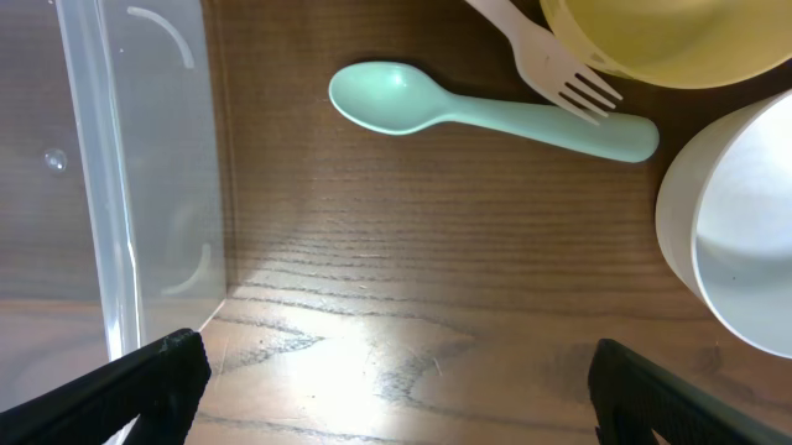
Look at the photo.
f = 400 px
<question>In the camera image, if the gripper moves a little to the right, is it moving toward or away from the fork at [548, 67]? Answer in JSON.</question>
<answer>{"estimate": "toward"}</answer>
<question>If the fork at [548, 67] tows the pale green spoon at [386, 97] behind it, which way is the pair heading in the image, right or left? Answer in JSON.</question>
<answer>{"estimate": "right"}</answer>
